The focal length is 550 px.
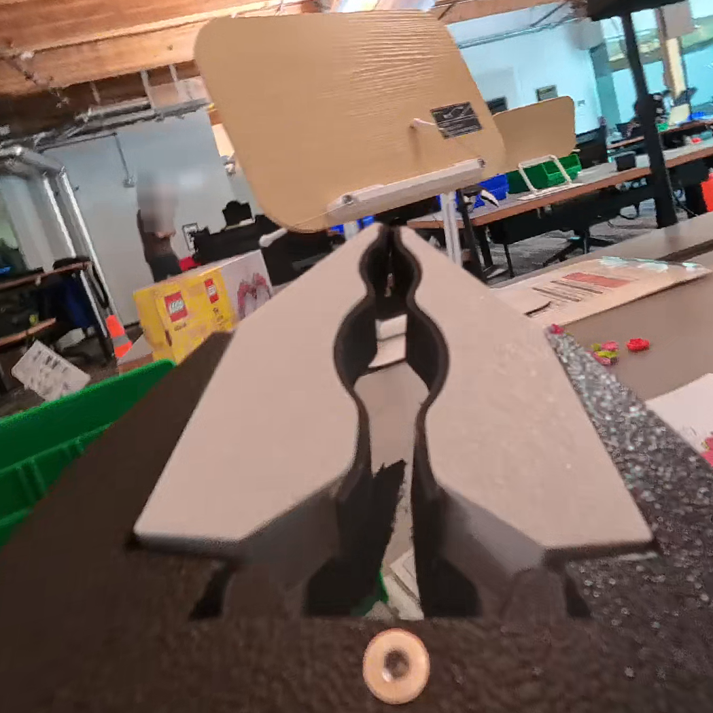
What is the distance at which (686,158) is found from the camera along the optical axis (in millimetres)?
1927

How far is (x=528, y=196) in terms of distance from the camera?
1.97 metres

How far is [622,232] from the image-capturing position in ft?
13.92

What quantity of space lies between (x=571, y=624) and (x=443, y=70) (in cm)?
69.8

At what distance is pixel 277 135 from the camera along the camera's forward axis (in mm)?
521

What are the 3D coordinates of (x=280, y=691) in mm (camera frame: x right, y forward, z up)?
(-6, 53, -29)

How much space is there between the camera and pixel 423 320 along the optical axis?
100 mm

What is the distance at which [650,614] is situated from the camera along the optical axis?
0.195 feet

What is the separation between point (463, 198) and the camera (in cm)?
180.5

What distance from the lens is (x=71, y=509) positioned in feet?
0.24

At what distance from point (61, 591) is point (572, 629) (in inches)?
2.09

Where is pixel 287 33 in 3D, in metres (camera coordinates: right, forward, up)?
(-0.071, 0.545, 0.345)

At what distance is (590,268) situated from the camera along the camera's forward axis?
66.6cm

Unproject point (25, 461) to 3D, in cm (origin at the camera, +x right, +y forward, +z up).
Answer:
(-17.9, 32.4, -5.4)
